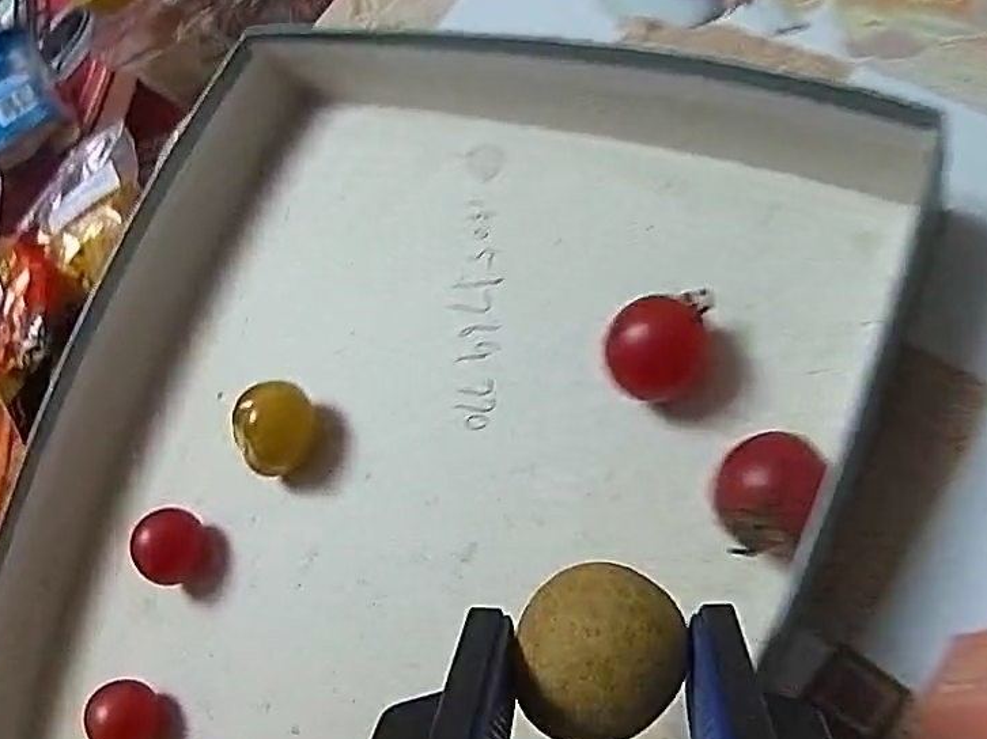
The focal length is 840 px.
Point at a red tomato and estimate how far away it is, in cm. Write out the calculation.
Location: (770, 481)
Edge pixels: (742, 548), (787, 433)
Size in pixels = √((787 - 742)² + (548 - 433)²) = 123 px
Actual size ≈ 2.4 cm
Distance = focal length · actual size / size in pixels = 840 · 2.4 / 123 = 16.4 cm
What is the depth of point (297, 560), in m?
0.201
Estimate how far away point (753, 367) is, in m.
0.178
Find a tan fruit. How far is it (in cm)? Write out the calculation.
Location: (597, 628)
Edge pixels: (521, 654), (684, 654)
Size in pixels = 684 - 521 = 163 px
Actual size ≈ 2.3 cm
Distance = focal length · actual size / size in pixels = 840 · 2.3 / 163 = 11.9 cm
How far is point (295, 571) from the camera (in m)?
0.201
